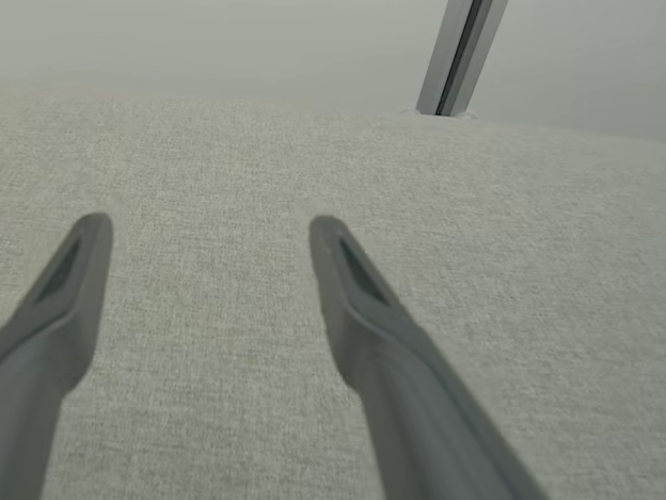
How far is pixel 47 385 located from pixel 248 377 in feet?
0.405

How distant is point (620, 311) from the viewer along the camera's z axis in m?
0.255

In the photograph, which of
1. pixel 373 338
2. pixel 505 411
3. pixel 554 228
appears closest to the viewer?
pixel 373 338

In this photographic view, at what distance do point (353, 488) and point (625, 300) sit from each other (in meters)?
0.161

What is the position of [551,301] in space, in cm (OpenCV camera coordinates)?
(9.3, 2.2, 25.1)

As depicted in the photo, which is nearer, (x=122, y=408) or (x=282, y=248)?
(x=122, y=408)

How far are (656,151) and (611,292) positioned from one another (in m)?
0.194

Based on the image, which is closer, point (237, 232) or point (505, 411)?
point (505, 411)

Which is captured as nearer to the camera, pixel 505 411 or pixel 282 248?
pixel 505 411

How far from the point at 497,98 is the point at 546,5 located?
0.127m

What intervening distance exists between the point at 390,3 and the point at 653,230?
0.438m

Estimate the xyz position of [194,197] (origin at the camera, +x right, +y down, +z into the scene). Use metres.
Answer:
(-0.071, -0.027, 0.263)

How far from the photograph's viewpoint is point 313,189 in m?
0.287

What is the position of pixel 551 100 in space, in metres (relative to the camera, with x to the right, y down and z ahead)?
(0.288, -0.201, 0.745)

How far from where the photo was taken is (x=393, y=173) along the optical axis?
0.318m

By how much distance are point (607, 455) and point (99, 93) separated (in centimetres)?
34.6

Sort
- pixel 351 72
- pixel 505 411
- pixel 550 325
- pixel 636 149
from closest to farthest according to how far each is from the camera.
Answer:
pixel 505 411 < pixel 550 325 < pixel 636 149 < pixel 351 72

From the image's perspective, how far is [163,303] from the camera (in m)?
0.206

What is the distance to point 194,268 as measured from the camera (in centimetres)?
22.4

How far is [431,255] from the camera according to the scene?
260mm

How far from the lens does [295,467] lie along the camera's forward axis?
17.1 cm

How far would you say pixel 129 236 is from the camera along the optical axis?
23.1cm

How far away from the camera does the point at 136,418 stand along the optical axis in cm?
17.0
